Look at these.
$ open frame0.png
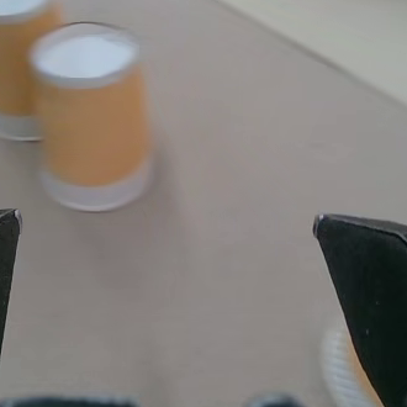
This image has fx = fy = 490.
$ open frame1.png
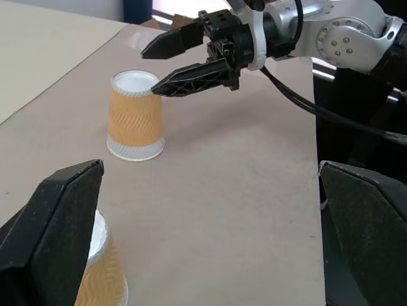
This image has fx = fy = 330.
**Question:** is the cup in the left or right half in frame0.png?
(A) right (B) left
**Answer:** B

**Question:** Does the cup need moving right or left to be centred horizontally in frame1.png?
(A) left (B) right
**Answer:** B

